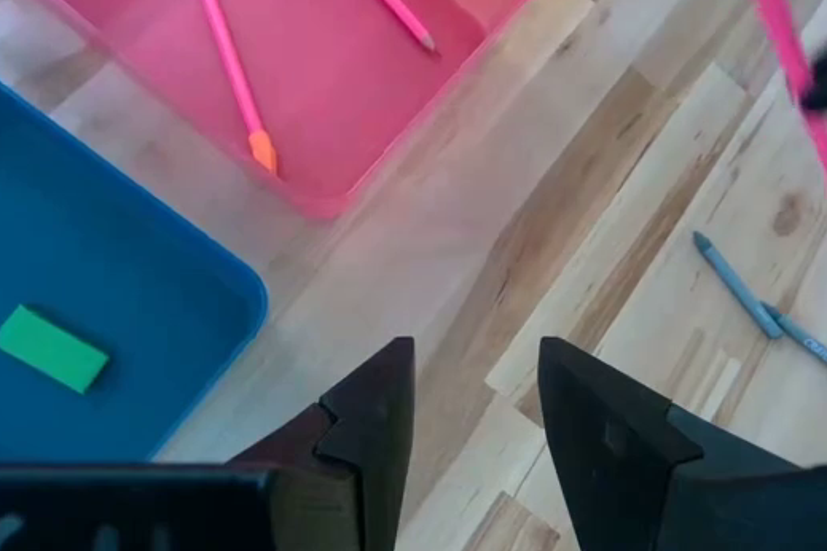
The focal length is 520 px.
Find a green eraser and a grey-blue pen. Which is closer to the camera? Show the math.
Green eraser: pixel (29, 338), depth ≈ 23.9 cm
Grey-blue pen: pixel (701, 242), depth ≈ 33.1 cm
Depths: 23.9 < 33.1
Answer: green eraser
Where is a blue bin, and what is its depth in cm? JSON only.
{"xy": [54, 239], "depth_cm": 25.2}
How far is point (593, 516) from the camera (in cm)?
8.1
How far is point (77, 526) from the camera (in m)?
0.035
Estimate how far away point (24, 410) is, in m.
0.238
